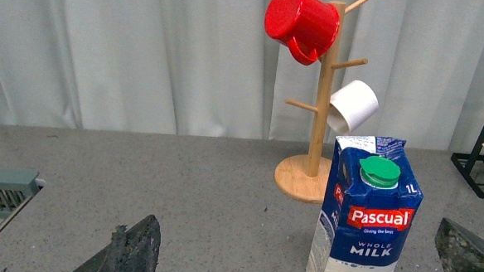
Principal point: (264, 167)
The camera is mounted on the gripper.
the fingertips are the origin. camera axes are x forward, y right, z down. where is the red mug, in cm?
Answer: (28.5, 3.5, -18.9)
To reach the white cup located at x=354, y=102, what x, y, z offset in cm should be added to the fingertip position? Axes are the camera's: x forward, y right, z down.
Answer: (40.7, 12.8, -11.8)
